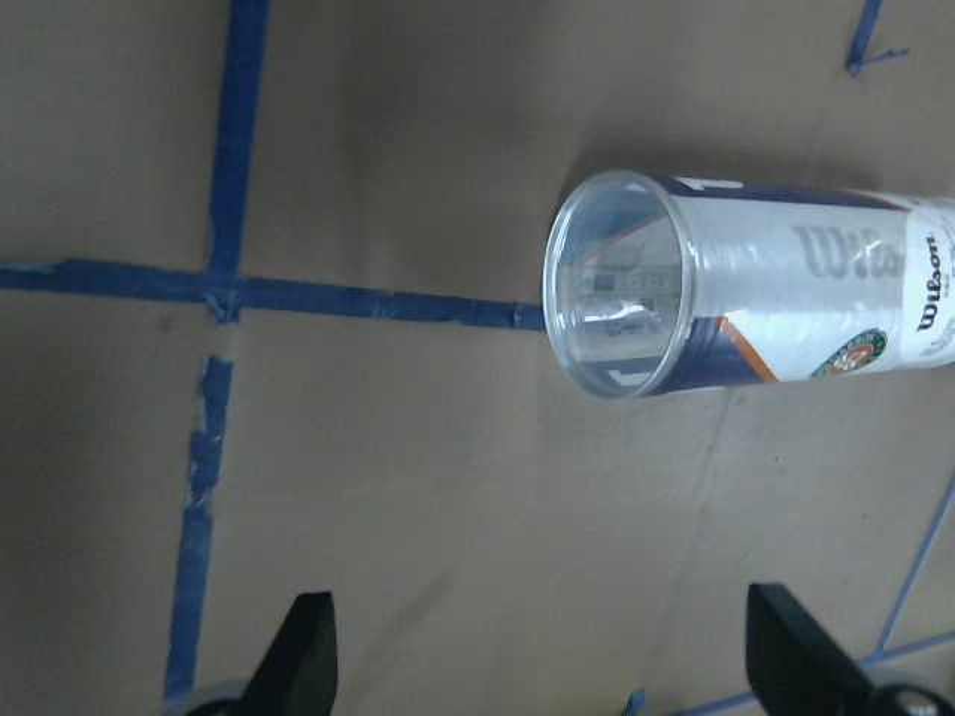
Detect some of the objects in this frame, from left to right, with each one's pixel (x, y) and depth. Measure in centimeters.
blue tape: [206, 443]; 22.5 cm
blue tape: [224, 297]; 21.2 cm
blue tape: [248, 82]; 19.4 cm
clear plastic tennis ball can: [821, 240]; 22.7 cm
blue tape: [855, 61]; 29.5 cm
blue tape: [915, 648]; 54.3 cm

